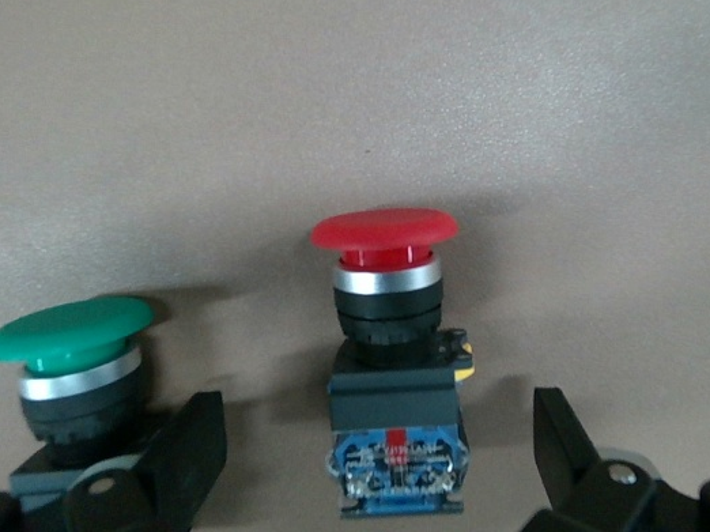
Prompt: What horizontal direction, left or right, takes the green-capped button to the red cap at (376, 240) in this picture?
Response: Right.

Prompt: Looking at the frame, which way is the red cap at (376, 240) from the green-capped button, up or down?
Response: Up.

